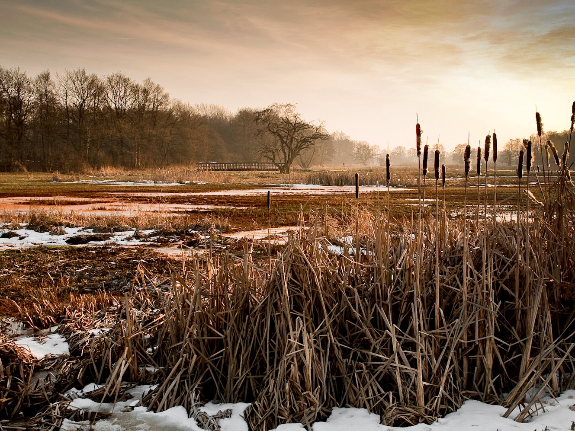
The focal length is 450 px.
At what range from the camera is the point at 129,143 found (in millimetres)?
58290

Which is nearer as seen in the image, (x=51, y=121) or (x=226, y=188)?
(x=226, y=188)

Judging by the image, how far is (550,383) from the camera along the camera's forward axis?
2.82 m

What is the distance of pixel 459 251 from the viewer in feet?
11.6

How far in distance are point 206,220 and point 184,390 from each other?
23.2 feet

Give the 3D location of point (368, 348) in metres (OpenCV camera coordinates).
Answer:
(0.55, 0.90, 3.04)

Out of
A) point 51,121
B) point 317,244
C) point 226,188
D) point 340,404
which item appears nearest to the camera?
point 340,404

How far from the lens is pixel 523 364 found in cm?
274

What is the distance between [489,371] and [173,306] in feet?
7.27

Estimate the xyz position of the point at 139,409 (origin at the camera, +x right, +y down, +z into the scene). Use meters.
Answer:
(-0.94, 1.24, 2.91)

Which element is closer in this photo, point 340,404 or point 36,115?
point 340,404

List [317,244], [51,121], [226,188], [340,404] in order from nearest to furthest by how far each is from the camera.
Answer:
[340,404], [317,244], [226,188], [51,121]

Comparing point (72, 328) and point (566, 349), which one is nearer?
point (566, 349)

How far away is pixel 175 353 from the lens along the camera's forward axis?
3202mm

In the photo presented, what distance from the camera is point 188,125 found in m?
61.1

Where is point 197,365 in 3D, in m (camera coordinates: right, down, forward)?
(-0.62, 1.03, 3.11)

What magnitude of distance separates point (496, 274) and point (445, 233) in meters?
0.48

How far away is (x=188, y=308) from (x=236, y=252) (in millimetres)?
3517

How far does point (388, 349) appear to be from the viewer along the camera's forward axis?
114 inches

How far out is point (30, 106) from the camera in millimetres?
46611

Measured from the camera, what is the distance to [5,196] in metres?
17.1

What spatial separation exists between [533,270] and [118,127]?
2133 inches

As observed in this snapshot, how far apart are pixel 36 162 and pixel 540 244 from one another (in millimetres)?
52928
